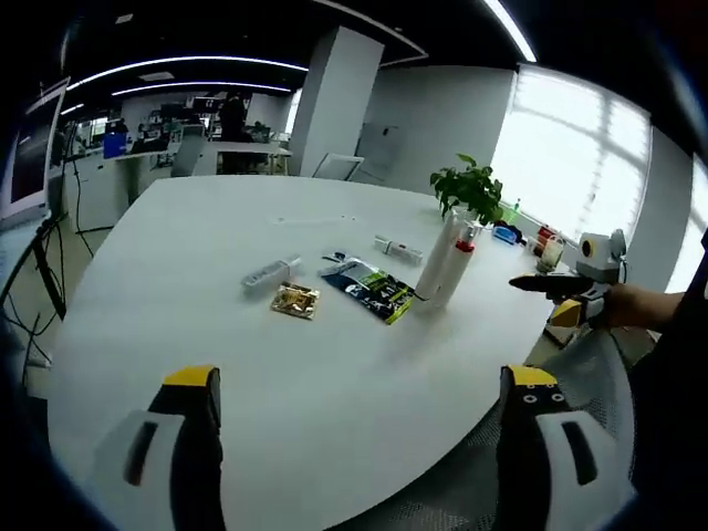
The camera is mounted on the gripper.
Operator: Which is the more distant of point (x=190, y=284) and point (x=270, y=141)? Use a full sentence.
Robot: Between point (x=270, y=141) and point (x=190, y=284), the one that lies farther from the camera is point (x=270, y=141).
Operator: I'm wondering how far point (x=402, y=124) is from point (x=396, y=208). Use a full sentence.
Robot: The estimated distance from point (x=402, y=124) to point (x=396, y=208) is 2740 millimetres.
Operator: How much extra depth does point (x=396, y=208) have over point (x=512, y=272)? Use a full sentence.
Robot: The camera's distance to point (x=396, y=208) is greater than its distance to point (x=512, y=272) by 291 millimetres.
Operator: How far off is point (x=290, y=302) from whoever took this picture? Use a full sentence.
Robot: In this image, the depth of point (x=290, y=302) is roughly 332 millimetres.
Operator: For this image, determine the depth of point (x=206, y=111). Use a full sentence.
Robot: Looking through the camera, point (x=206, y=111) is about 3210 millimetres away.
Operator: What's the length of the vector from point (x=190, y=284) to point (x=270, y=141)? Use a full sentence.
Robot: The estimated distance from point (x=270, y=141) to point (x=190, y=284) is 4257 millimetres.
